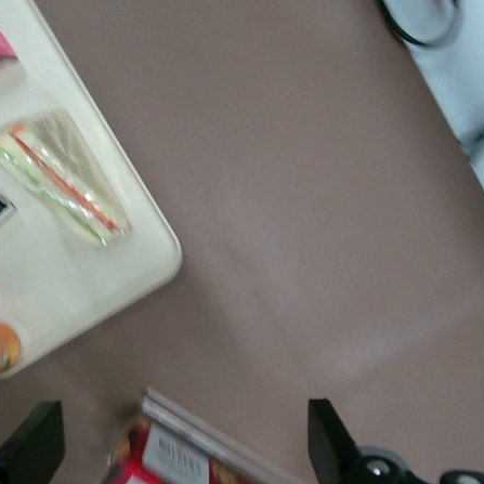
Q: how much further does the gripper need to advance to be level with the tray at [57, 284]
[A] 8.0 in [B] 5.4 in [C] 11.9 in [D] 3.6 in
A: C
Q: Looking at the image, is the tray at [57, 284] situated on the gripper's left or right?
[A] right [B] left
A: B
